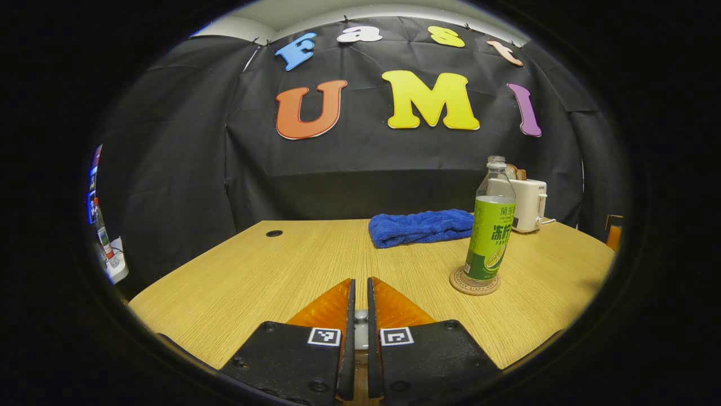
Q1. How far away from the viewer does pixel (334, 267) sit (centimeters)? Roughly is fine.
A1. Its depth is about 30 centimeters.

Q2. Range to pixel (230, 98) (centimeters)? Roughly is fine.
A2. Roughly 50 centimeters.

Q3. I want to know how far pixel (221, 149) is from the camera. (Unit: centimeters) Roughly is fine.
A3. Pixel (221, 149) sits about 53 centimeters away.

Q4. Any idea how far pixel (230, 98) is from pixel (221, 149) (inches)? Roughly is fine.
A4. 12 inches or so.

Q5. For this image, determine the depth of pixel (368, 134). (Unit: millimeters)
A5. Estimated at 520 millimeters.

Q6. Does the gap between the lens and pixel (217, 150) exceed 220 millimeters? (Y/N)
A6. Y.

